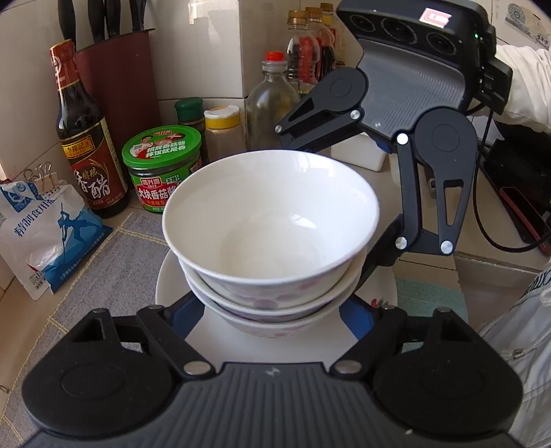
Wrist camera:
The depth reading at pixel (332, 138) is 174 millimetres.
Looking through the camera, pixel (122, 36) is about 212 millimetres away.
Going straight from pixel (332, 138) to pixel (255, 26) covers 248 millimetres.
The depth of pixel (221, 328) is 196 millimetres.
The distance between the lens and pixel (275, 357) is 176 millimetres.
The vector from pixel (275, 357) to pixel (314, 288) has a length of 112 millimetres.
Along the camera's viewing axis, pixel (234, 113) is 299 millimetres out.
